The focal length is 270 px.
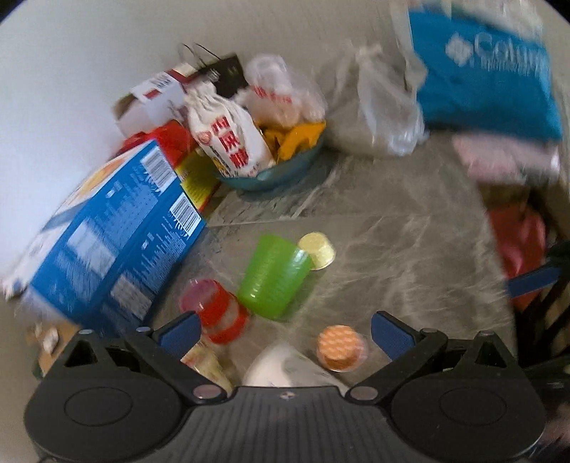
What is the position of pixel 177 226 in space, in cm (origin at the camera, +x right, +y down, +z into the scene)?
(-19.5, -5.0, 45.4)

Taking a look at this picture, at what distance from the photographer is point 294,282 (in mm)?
316

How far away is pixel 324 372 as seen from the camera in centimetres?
22.1

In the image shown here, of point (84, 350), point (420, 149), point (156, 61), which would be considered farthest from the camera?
point (156, 61)

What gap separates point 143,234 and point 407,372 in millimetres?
421

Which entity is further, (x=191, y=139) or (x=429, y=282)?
(x=191, y=139)

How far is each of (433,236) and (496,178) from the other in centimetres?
33.1

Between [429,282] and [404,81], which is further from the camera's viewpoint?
[404,81]

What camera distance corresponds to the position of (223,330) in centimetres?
30.8

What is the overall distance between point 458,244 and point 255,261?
26.5cm

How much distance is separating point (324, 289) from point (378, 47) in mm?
555

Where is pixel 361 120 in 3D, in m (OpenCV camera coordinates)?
(0.149, -0.259, 0.453)

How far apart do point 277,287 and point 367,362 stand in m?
0.130

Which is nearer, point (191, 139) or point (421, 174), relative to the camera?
point (421, 174)

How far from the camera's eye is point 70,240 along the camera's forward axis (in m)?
0.266

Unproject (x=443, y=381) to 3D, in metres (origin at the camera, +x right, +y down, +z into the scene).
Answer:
(0.044, 0.035, 0.058)

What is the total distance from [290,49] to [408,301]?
2.639ft

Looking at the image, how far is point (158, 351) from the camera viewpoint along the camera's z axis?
3.04 inches

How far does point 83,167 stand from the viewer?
48.5 cm

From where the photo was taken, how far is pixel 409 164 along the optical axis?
1.425ft

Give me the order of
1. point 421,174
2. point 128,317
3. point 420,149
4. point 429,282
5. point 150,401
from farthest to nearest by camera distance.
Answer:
point 420,149, point 421,174, point 128,317, point 429,282, point 150,401

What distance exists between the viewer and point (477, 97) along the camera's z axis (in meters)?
0.346

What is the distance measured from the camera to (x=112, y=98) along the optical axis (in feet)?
1.711
